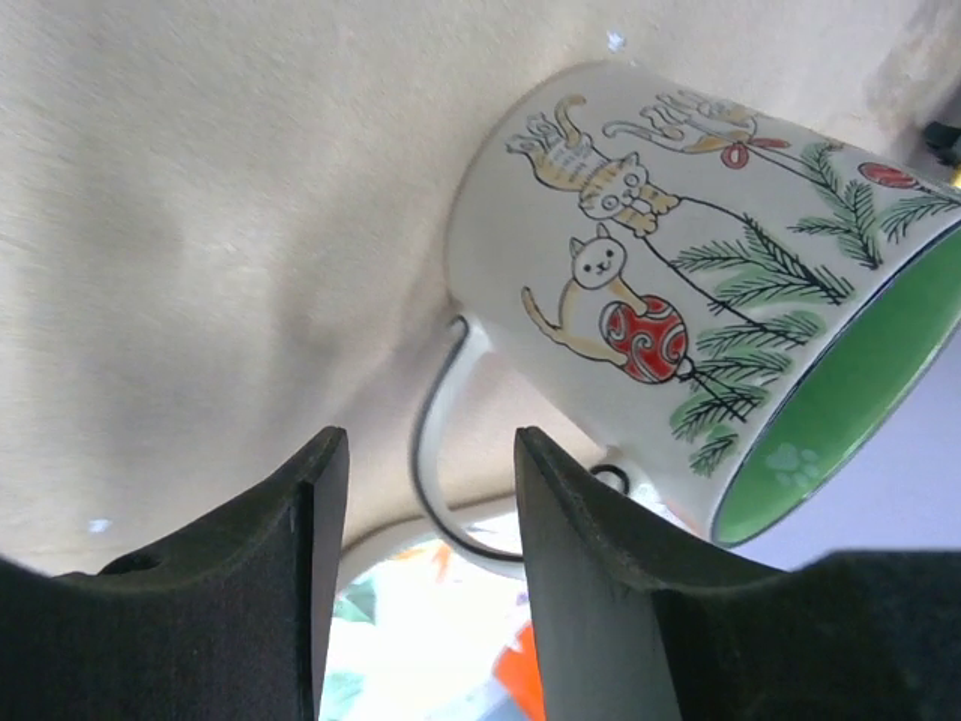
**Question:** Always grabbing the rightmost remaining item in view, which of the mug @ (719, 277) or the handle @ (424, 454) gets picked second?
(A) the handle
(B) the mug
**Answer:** A

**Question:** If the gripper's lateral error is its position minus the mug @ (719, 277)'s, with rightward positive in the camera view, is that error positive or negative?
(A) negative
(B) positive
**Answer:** A

